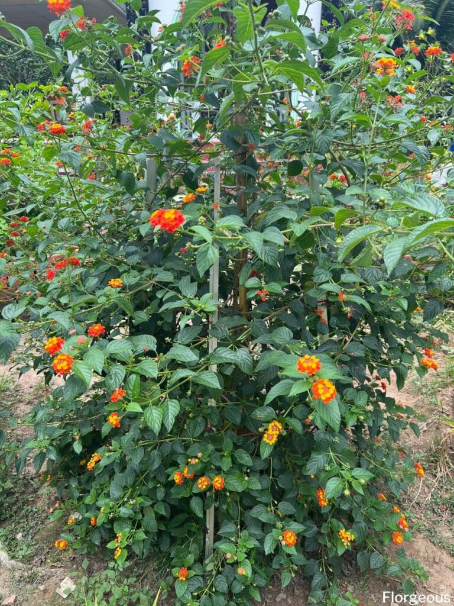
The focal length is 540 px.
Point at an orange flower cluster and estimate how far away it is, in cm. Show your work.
Pixel: (167, 219)
Edge pixels: (148, 219), (185, 220)
Apparent size = sqrt((185 - 148)^2 + (220 - 219)^2) = 37 px
True size: about 5.9 cm
Distance from the camera = focal length * true size / apparent size = 540 * 5.9 / 37 = 86.1 cm
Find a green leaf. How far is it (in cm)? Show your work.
Pixel: (356, 238)
Edge pixels: (338, 254), (378, 225)
Apparent size = sqrt((378 - 338)^2 + (254 - 225)^2) = 49 px
True size: about 6.6 cm
Distance from the camera = focal length * true size / apparent size = 540 * 6.6 / 49 = 72.7 cm
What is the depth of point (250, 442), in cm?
116.6
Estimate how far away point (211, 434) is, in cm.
112.5
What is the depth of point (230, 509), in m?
1.090
